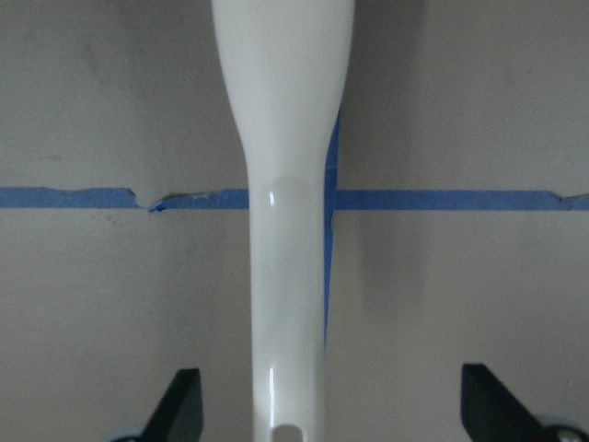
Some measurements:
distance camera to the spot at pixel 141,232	7.7 inches
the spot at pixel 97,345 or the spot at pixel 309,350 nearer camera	The spot at pixel 309,350
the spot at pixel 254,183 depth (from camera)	5.1 inches
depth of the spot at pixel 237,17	4.4 inches
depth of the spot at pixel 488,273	8.3 inches
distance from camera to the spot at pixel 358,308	8.6 inches
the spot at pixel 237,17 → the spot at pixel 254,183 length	1.8 inches
